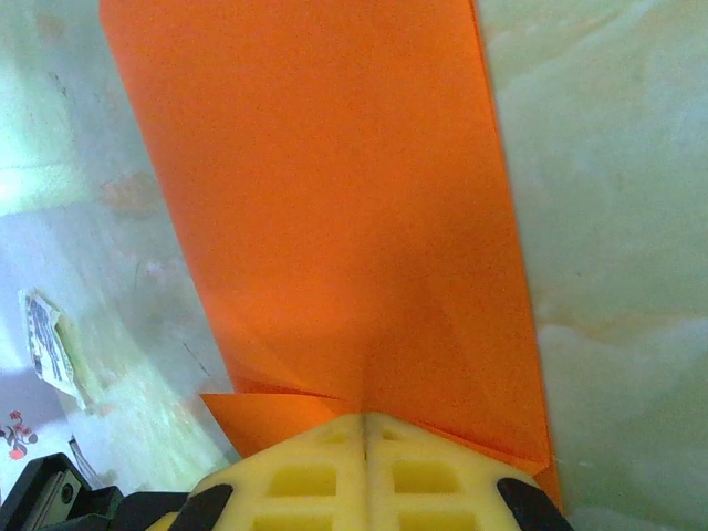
Q: Checking: how far is the spot at column 350, row 83 from my camera right now in mm?
A: approximately 68 millimetres
Q: Find the depth of the spot at column 106, row 163. (Unit: mm)
A: approximately 160 millimetres
Q: Find the depth of the spot at column 595, row 28. (Unit: mm)
A: approximately 45 millimetres
Q: Is the spot at column 449, row 480 less than 30 millimetres out from the lens?
A: no
Q: What distance is there between the spot at column 350, row 83 and the spot at column 595, row 28 in mm?
A: approximately 35 millimetres
